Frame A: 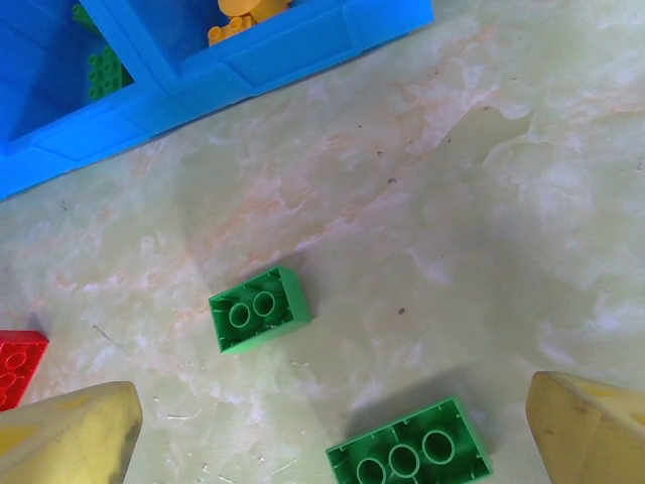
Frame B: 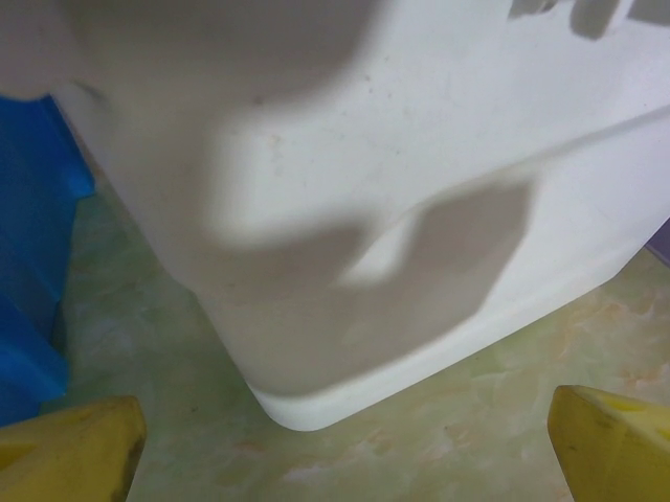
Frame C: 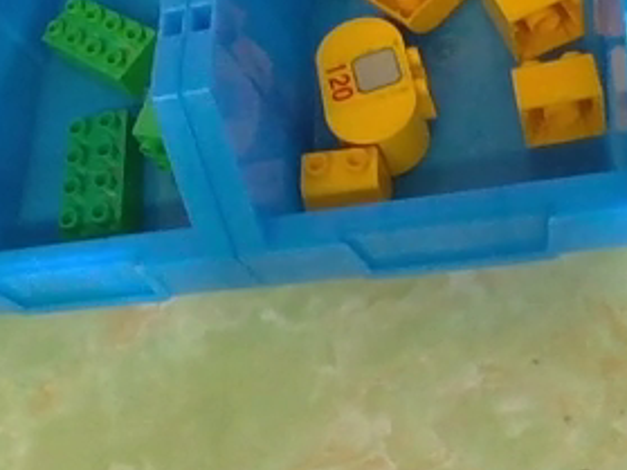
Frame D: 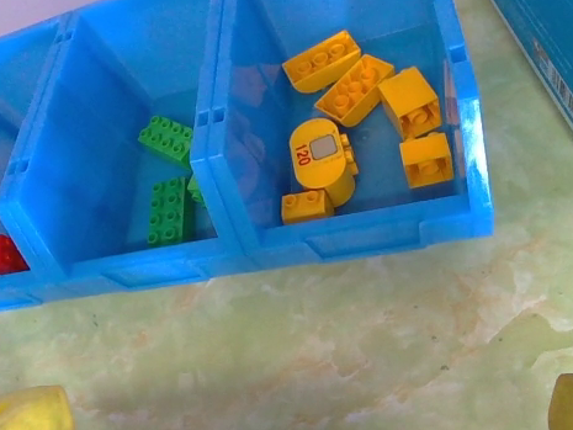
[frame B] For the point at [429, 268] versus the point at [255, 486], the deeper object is the point at [255, 486].
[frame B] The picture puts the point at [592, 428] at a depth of 7.8 cm.
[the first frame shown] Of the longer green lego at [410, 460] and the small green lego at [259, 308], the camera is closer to the longer green lego.
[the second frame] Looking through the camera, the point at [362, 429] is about 15.8 cm away.
